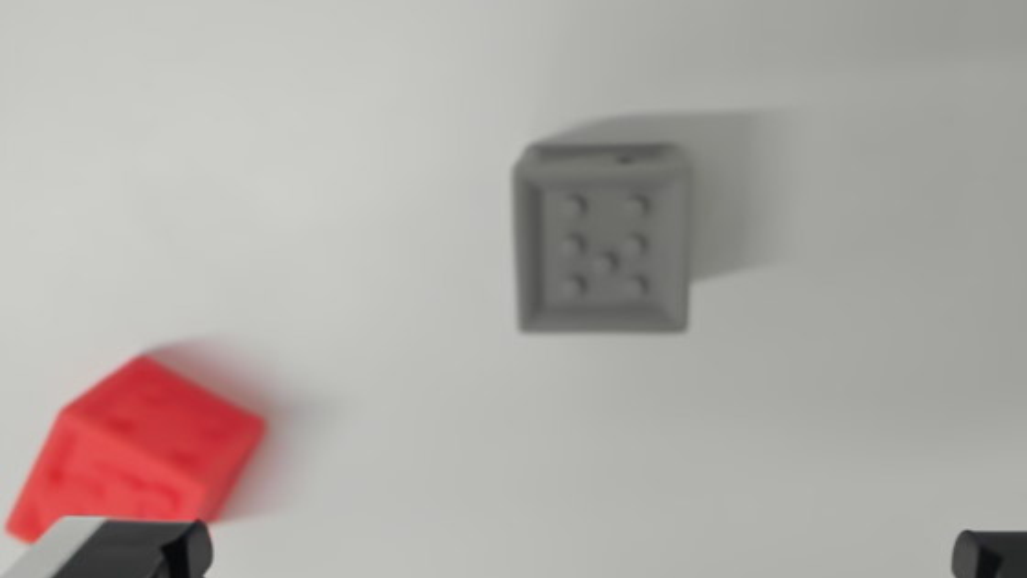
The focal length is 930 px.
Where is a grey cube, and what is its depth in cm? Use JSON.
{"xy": [600, 211], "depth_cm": 28.7}
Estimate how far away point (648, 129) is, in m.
0.33
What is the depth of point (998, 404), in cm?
35.9
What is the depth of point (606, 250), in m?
0.29
